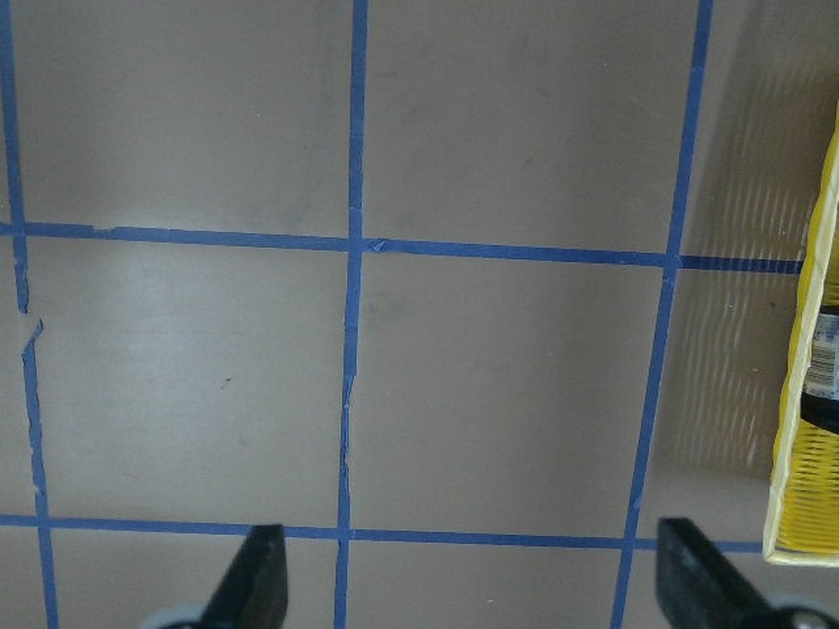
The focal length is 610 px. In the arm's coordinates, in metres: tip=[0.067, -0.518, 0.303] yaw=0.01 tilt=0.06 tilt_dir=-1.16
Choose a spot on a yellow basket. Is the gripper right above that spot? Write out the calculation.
Yellow basket: pixel (802, 518)
Spot straight below the gripper: (429, 324)
Offset right in the image ≈ 0.290 m
Offset up in the image ≈ -0.162 m
Image right, in the arm's axes = (cos(yaw), sin(yaw)) = (cos(0.01), sin(0.01)) = (1.000, 0.010)
Image up, in the arm's axes = (-sin(yaw), cos(yaw)) = (-0.010, 1.000)
Move = offset right * image right + offset up * image up = 0.290 * (1.000, 0.010) + (-0.162) * (-0.010, 1.000) = (0.292, -0.159) m
Goal = tip + move = (0.067, -0.518) + (0.292, -0.159) = (0.359, -0.677) m
Distance to move = sqrt(0.292^2 + (-0.159)^2) = 0.332 m
Lined up (within 0.02 m)? 0.332 >= 0.02, so no
